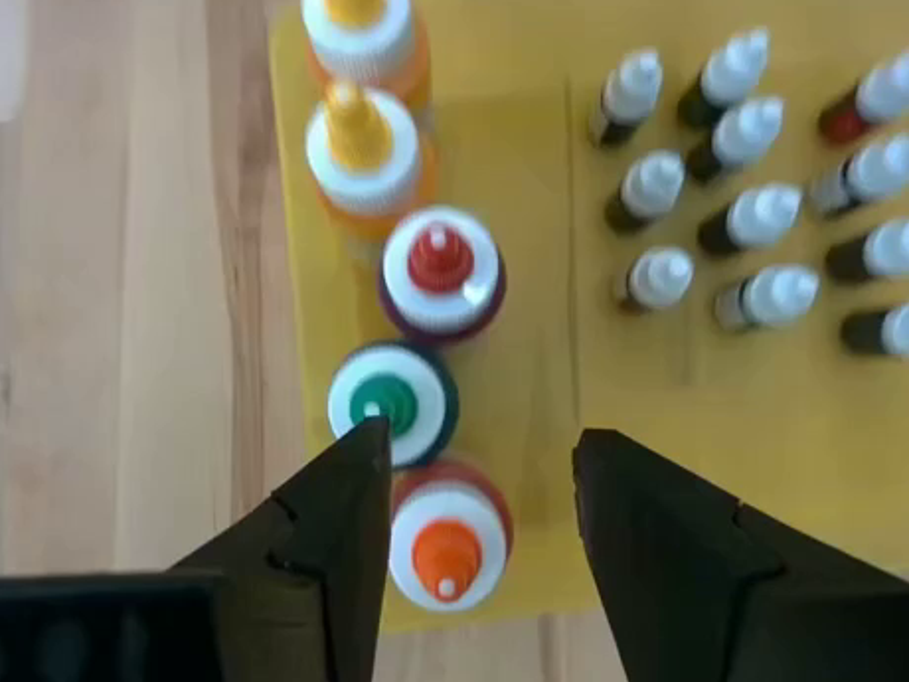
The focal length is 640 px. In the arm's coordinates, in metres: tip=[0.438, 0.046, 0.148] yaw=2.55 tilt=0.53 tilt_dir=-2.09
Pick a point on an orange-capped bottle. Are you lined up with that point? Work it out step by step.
Orange-capped bottle: at (451, 540)
Spot straight below the gripper: (476, 450)
Offset right in the picture ≈ -0.007 m
Offset up in the picture ≈ -0.019 m
Picture right, in the arm's axes = (cos(yaw), sin(yaw)) = (cos(2.55), sin(2.55)) = (-0.830, 0.558)
Picture up, in the arm's axes = (-sin(yaw), cos(yaw)) = (-0.558, -0.830)
Move = offset right * picture right + offset up * picture up = -0.007 * (-0.830, 0.558) + (-0.019) * (-0.558, -0.830) = (0.016, 0.012) m
Target = tip + move = (0.438, 0.046) + (0.016, 0.012) = (0.454, 0.058) m
Distance to move = sqrt(0.016^2 + 0.012^2) = 0.02000 m
Lined up (within 0.02 m)? 0.02000 >= 0.02, so no
